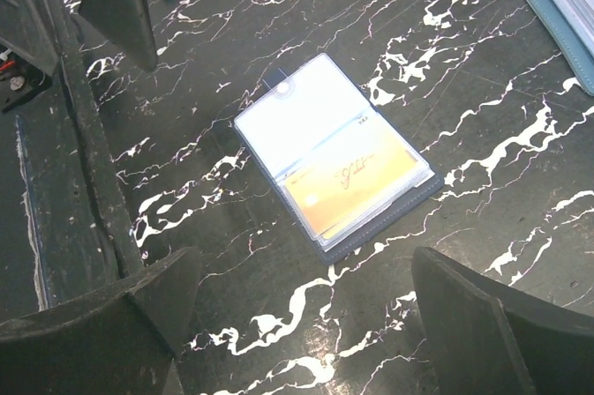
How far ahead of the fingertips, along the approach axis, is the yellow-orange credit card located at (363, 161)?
4.8 inches
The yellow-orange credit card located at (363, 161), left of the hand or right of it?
right
